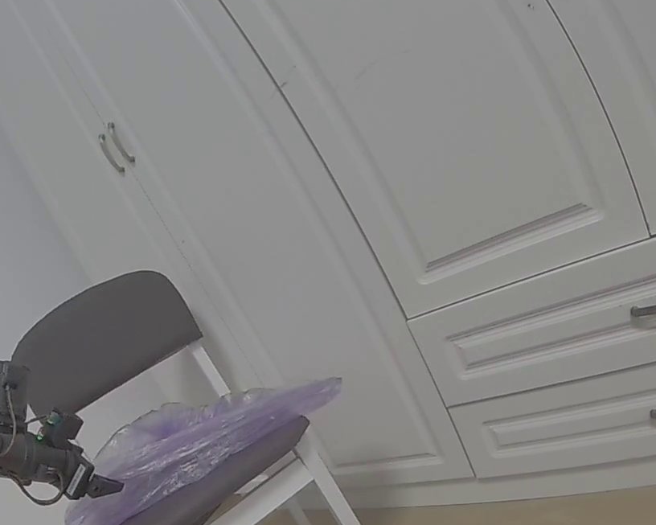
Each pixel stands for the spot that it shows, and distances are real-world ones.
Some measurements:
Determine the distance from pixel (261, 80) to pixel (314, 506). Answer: 1013 mm.
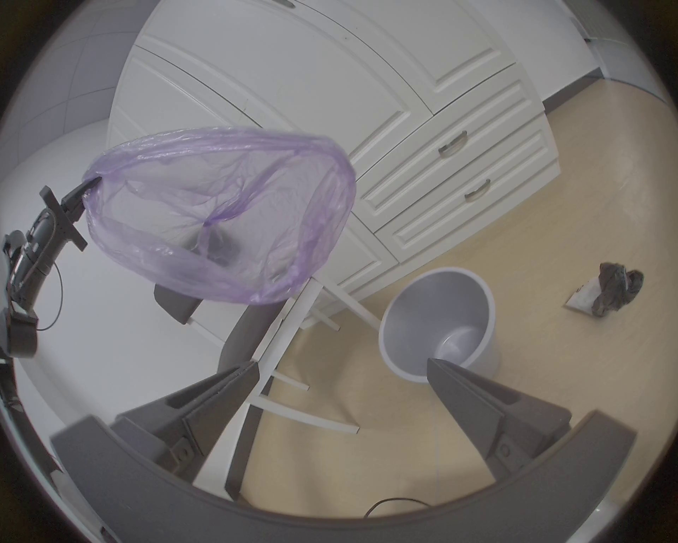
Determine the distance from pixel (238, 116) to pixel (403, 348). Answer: 833 mm.
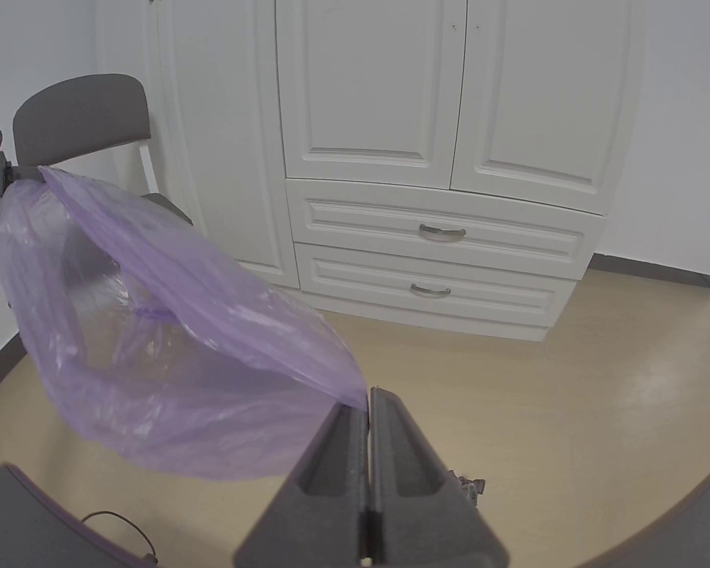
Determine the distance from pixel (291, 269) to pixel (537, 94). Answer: 774 mm.
